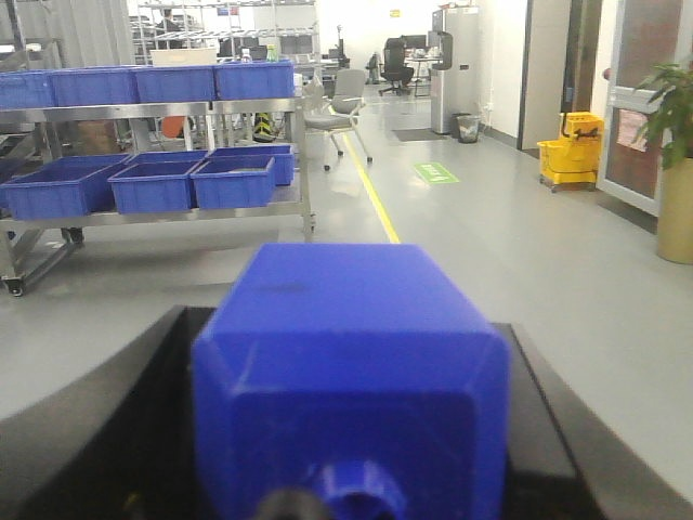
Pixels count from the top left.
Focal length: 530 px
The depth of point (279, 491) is 0.2 ft.
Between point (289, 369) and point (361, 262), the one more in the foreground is point (289, 369).
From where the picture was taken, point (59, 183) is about 7.6 ft away.
